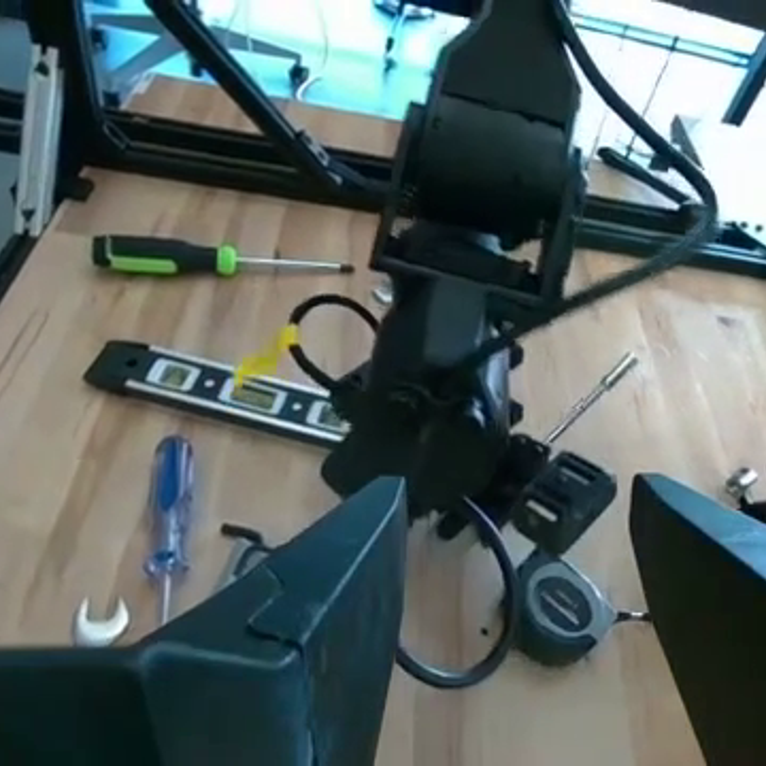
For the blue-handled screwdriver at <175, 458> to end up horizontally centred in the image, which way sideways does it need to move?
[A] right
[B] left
[A] right
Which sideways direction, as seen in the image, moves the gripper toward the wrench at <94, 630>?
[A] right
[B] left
[B] left
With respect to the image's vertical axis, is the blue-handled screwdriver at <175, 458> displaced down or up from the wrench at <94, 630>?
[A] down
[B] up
[B] up
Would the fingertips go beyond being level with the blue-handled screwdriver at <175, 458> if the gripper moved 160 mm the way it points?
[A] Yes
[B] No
[B] No
